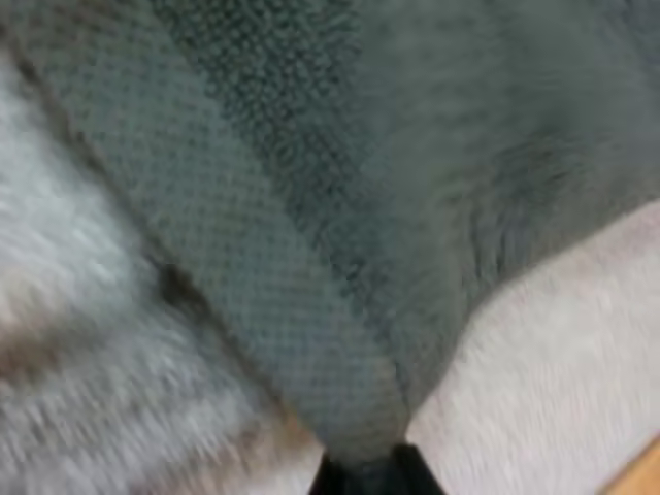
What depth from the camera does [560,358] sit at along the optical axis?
0.211m

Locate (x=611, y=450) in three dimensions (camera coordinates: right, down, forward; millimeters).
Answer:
(103, 74, 245)

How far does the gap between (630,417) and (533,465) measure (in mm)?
59

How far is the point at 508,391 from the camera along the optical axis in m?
0.198

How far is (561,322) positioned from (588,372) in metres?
0.030

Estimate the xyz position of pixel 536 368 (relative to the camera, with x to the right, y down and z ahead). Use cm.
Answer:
(6.2, 3.5, 20.4)

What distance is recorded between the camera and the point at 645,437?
260 millimetres

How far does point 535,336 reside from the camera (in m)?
0.200

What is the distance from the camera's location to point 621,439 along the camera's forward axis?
0.814 feet

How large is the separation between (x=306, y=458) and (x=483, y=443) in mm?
68

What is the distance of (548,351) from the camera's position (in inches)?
8.09

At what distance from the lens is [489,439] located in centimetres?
19.7

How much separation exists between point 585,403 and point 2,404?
0.187 m

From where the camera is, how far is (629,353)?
0.776 ft

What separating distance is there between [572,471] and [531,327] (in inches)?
2.77

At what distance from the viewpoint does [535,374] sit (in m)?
0.204

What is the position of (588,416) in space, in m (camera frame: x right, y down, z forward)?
(0.089, 0.057, 0.229)

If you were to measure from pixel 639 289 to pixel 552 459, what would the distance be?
0.225 feet
